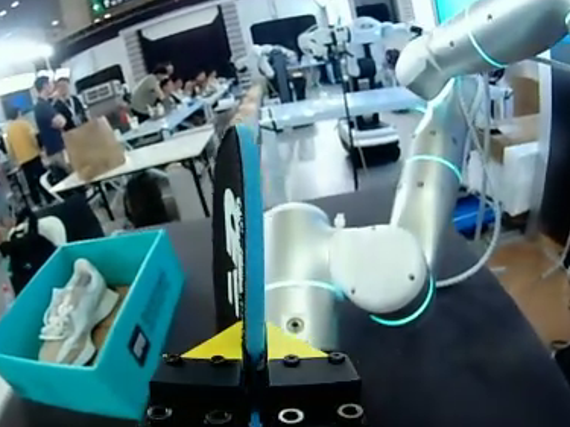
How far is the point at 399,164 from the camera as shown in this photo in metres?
2.958

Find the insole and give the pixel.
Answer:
[237,231]

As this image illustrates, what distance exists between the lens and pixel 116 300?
25.24 inches

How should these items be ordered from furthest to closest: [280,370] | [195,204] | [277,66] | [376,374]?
[277,66], [195,204], [376,374], [280,370]

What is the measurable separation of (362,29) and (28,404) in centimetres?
296.2

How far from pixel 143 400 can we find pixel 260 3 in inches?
246.86

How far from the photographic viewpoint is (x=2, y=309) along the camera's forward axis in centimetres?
188.6

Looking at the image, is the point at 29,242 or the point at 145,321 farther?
the point at 29,242

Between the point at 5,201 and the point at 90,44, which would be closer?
the point at 5,201

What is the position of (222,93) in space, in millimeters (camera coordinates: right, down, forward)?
(-871, -1713, 4305)

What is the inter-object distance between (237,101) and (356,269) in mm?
3864

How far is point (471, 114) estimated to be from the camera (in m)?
0.458

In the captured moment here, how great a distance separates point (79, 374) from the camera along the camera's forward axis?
325mm

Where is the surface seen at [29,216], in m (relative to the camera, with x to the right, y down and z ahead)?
(-1.209, 0.028, 1.181)

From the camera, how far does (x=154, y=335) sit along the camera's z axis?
0.505m

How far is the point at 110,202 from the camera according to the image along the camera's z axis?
266.5 cm

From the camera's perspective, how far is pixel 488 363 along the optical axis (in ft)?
1.240

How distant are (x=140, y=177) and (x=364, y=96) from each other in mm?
1960
